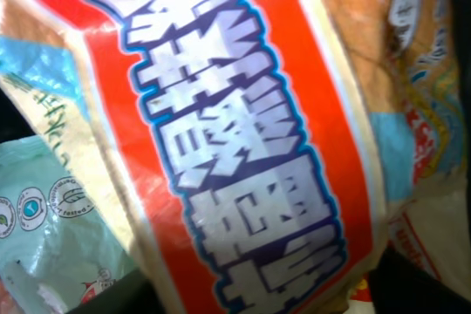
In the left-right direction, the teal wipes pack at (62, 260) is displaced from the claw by 7 centimeters to the left.
